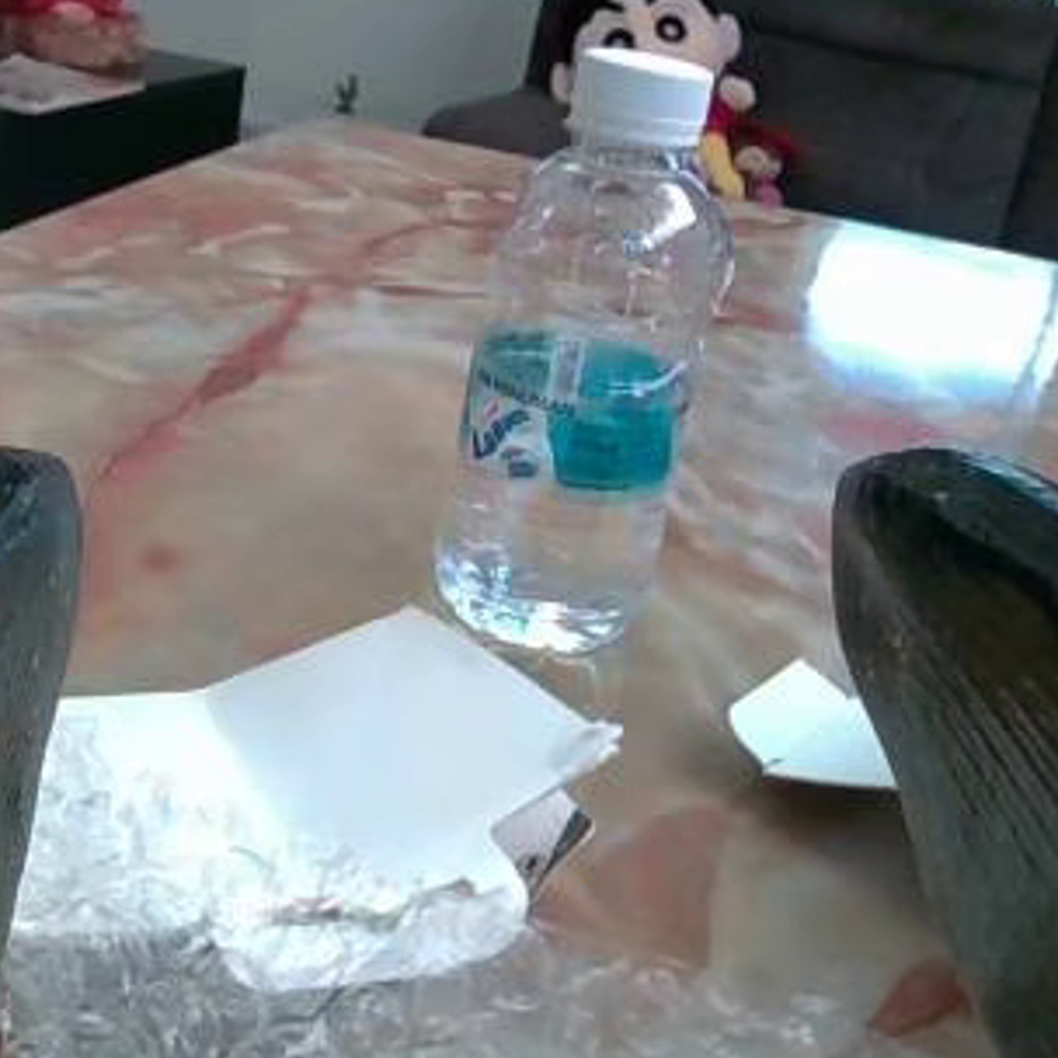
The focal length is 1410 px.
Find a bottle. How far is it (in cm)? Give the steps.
Location: (610, 276)
Edge pixels: (518, 641), (665, 61)
Span in the image = √((665 - 518)² + (641 - 61)²) = 598 px
True span ≈ 13.3 cm
Distance from the camera = focal length · true span / span in the image = 1410 · 13.3 / 598 = 31.4 cm
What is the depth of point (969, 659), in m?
0.080
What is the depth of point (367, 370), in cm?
49.0
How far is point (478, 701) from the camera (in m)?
0.254
